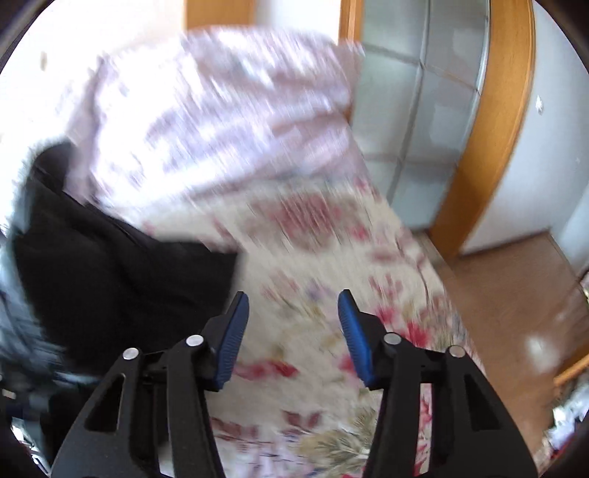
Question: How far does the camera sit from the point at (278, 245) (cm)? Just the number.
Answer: 30.2

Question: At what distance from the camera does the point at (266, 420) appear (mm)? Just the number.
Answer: 151

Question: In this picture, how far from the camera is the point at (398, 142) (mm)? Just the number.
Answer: 926

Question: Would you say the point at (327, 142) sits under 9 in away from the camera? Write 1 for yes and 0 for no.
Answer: 0

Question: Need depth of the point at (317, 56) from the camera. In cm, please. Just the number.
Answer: 33.3

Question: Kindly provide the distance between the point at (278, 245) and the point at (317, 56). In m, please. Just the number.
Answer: 0.374

